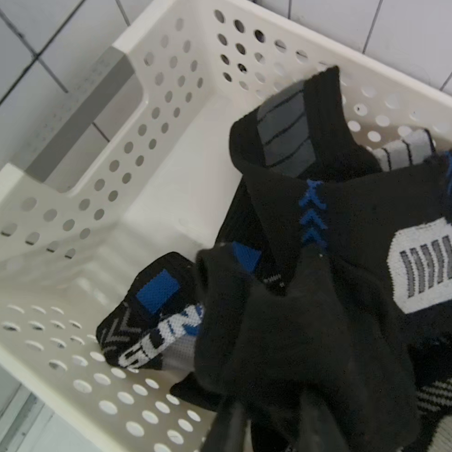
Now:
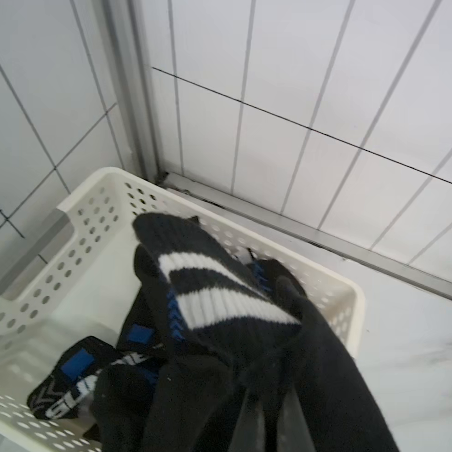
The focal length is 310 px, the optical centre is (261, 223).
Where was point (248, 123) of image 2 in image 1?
out of view
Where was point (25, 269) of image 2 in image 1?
[76, 146]
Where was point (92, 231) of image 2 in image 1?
[168, 97]
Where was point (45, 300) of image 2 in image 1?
[112, 195]
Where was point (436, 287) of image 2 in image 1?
out of view
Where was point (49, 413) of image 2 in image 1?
[122, 360]
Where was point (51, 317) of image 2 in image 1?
[124, 220]
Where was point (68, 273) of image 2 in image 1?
[140, 160]
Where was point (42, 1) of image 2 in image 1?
out of view
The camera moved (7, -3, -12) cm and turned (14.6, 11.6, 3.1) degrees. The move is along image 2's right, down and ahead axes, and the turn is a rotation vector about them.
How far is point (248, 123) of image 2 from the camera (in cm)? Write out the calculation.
Same point in image 1: out of view, so can't triangulate
Depth by eye ≈ 35.5 cm
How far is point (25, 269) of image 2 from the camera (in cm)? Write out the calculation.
Same point in image 1: (76, 146)
Lens distortion: small, but non-square pixels can throw off triangulation
Depth by eye ≈ 27.5 cm
